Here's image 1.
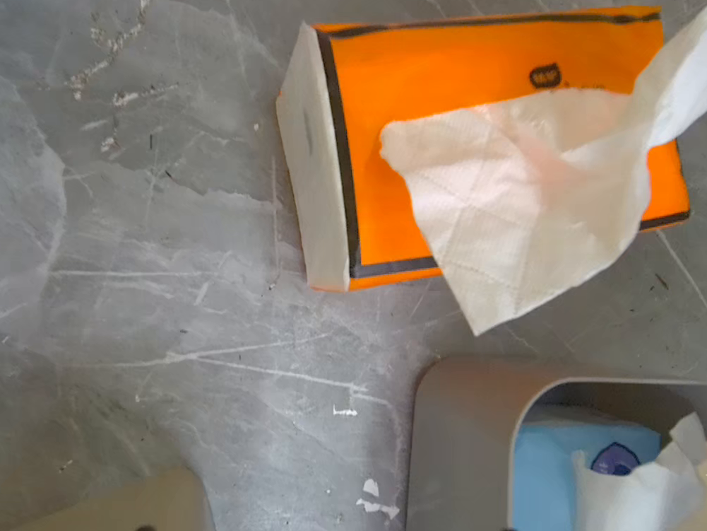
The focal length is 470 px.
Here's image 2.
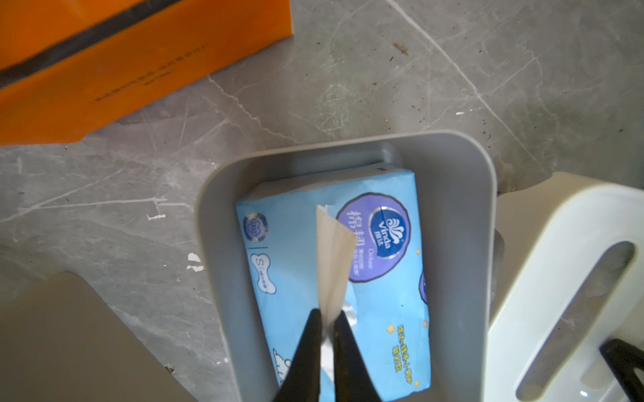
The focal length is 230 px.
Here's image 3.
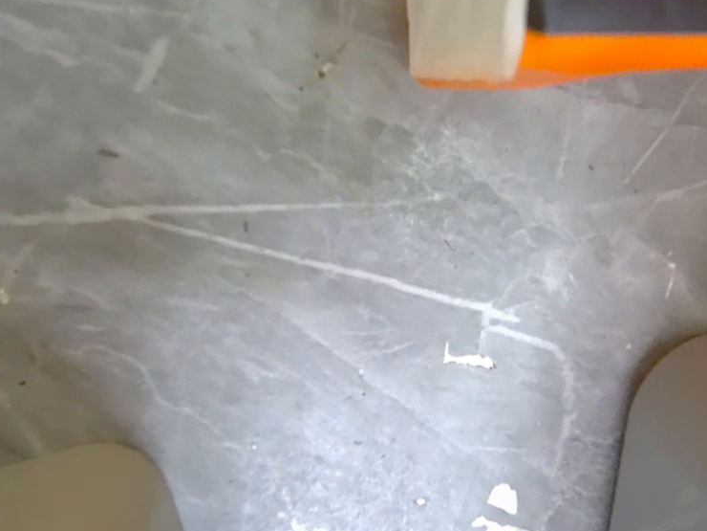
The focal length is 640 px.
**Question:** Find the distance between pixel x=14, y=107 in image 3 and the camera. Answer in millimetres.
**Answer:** 136

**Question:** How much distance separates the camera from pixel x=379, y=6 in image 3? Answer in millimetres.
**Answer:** 137

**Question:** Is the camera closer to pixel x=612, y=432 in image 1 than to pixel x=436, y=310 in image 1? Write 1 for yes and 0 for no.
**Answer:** 1

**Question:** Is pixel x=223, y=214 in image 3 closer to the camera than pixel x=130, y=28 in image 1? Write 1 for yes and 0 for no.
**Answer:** 1

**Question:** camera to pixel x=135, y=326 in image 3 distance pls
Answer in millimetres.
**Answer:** 145

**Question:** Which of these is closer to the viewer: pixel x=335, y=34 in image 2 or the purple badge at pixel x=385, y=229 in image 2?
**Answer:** purple badge at pixel x=385, y=229 in image 2

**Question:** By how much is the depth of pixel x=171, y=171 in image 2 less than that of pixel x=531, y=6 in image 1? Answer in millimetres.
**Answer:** 125

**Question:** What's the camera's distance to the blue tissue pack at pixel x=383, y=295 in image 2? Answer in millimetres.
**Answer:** 125

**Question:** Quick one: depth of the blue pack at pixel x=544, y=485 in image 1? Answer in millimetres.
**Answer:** 198

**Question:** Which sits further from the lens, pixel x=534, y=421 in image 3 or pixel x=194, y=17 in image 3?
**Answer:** pixel x=534, y=421 in image 3

